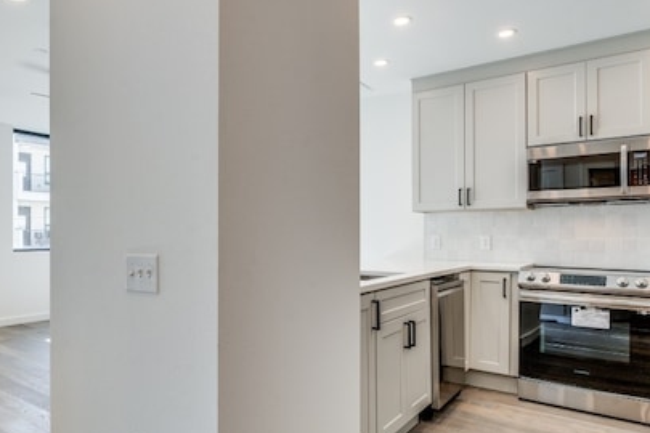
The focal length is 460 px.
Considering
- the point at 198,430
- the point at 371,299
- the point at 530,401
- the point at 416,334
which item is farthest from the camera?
the point at 530,401

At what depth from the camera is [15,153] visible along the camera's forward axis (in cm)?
545

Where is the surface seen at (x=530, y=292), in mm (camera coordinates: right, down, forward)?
(1365, 522, 3320)

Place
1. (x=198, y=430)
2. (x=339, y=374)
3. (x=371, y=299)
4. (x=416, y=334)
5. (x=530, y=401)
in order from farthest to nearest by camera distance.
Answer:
(x=530, y=401) > (x=416, y=334) > (x=371, y=299) > (x=339, y=374) > (x=198, y=430)

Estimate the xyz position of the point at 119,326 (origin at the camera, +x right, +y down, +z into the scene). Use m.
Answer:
(-0.69, 0.37, 1.46)

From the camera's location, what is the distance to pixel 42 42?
3053 mm

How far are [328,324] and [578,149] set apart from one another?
8.25 feet

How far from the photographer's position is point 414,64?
3735mm

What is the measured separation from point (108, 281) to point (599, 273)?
10.3ft

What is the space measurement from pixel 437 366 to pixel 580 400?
1.00m

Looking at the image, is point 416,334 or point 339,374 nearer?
point 339,374

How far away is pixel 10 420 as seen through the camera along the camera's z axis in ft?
8.49

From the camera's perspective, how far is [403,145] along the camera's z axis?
453cm

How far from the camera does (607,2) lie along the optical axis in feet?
9.51

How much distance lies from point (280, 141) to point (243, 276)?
1.54 ft

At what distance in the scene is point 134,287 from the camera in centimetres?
141

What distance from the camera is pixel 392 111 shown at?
4597mm

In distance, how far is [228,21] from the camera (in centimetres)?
131

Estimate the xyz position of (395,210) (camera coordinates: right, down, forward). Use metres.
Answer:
(0.64, -0.05, 4.53)

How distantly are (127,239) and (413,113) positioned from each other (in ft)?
10.2

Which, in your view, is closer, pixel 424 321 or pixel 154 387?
pixel 154 387

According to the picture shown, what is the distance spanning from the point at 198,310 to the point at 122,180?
53 centimetres

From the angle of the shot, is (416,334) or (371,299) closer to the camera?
(371,299)
